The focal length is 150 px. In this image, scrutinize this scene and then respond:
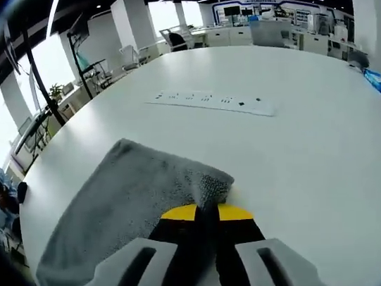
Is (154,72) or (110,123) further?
(154,72)

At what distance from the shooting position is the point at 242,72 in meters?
0.348

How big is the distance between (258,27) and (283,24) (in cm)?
42.1

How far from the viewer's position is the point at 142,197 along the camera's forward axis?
14.3cm

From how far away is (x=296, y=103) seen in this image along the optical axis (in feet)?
0.688

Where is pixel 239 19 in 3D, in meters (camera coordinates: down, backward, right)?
(-4.491, -3.770, 1.674)

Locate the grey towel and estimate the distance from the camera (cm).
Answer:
(128, 204), 14.0 cm

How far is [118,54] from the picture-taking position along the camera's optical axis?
144.91 inches

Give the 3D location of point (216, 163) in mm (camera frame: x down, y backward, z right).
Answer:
(24, -172, 30)

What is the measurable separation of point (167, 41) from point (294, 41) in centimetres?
193.0

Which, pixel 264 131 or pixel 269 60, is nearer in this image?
pixel 264 131

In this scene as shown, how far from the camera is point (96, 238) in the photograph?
11.5 cm

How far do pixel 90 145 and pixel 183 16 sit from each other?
6.644 metres

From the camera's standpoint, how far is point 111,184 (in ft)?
0.538

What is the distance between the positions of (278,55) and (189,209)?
0.612m

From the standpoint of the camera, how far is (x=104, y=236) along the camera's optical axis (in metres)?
0.116

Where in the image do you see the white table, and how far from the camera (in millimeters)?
(308, 165), 130 millimeters

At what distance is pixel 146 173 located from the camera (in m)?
0.162

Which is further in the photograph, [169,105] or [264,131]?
[169,105]
